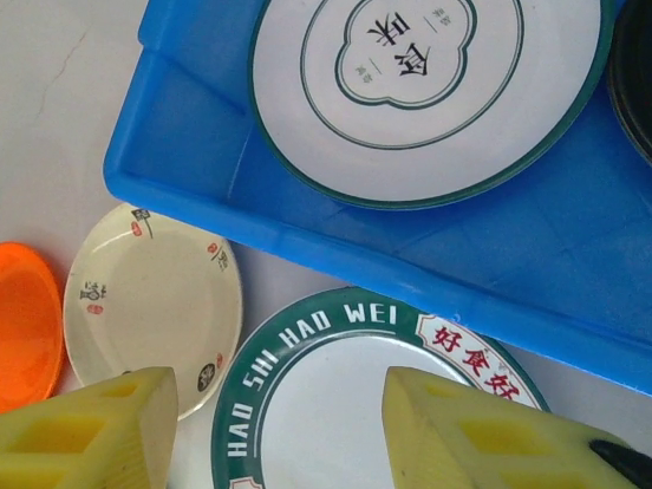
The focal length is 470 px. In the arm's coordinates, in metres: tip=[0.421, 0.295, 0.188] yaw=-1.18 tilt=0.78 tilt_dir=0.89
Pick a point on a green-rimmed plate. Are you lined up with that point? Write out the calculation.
Green-rimmed plate: pixel (371, 402)
Where the gripper would land if lowered straight down: (414, 347)
Offset right in the picture ≈ -0.025 m
Offset up in the picture ≈ -0.029 m
Picture right, in the arm's axes = (cos(yaw), sin(yaw)) = (cos(-1.18), sin(-1.18)) = (0.381, -0.925)
Picture up, in the arm's axes = (-sin(yaw), cos(yaw)) = (0.925, 0.381)
Move = offset right × picture right + offset up × picture up = -0.025 × (0.381, -0.925) + (-0.029) × (0.925, 0.381) = (-0.036, 0.012) m
Goal = tip + move = (0.421, 0.295) + (-0.036, 0.012) = (0.385, 0.307) m
Distance to move = √((-0.036)² + 0.012²) = 0.038 m
Lined up (within 0.02 m)? 0.038 ≥ 0.02, so no
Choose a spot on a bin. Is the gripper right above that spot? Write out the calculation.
Bin: pixel (396, 238)
Where the gripper would land if lowered straight down: (414, 347)
Offset right in the picture ≈ -0.007 m
Offset up in the picture ≈ 0.058 m
Picture right, in the arm's axes = (cos(yaw), sin(yaw)) = (cos(-1.18), sin(-1.18)) = (0.381, -0.925)
Picture up, in the arm's axes = (-sin(yaw), cos(yaw)) = (0.925, 0.381)
Move = offset right × picture right + offset up × picture up = -0.007 × (0.381, -0.925) + 0.058 × (0.925, 0.381) = (0.051, 0.029) m
Goal = tip + move = (0.421, 0.295) + (0.051, 0.029) = (0.472, 0.324) m
Distance to move = √(0.051² + 0.029²) = 0.059 m
Lined up (within 0.02 m)? 0.059 ≥ 0.02, so no
